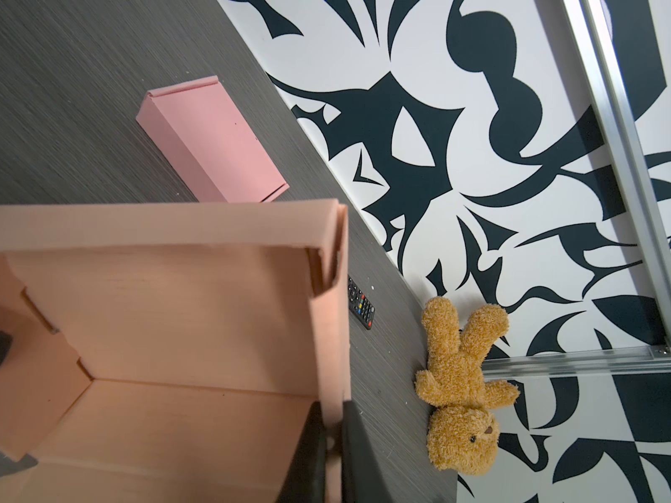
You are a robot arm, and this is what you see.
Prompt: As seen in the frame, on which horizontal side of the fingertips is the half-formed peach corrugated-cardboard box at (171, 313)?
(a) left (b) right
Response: a

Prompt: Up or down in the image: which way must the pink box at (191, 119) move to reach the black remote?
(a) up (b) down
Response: b

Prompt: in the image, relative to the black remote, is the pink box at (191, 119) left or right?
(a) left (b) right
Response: a

